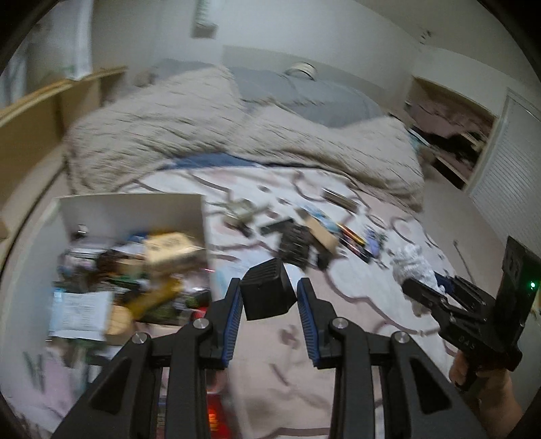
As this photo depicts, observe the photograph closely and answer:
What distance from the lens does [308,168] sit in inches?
21.61

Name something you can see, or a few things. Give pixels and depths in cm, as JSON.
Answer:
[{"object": "black block", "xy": [267, 292], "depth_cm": 11.2}]

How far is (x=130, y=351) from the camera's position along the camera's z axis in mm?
56

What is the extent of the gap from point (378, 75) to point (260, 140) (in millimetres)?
1219

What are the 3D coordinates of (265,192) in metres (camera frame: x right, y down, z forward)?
(-0.008, -0.093, 0.480)

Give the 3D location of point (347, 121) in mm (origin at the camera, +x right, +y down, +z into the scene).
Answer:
(384, -536, 857)

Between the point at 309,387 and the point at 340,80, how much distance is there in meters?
1.49

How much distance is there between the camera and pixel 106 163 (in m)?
0.35

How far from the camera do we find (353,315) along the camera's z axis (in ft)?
0.96

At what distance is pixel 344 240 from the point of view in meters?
0.41

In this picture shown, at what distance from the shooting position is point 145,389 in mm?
46

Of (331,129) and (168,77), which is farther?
(331,129)

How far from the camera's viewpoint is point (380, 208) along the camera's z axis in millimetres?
534

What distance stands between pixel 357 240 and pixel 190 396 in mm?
421

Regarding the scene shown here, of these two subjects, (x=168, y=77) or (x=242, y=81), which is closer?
(x=168, y=77)

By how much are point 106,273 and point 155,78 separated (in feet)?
2.56

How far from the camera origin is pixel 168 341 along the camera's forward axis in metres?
0.07

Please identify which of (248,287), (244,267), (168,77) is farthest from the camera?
(168,77)
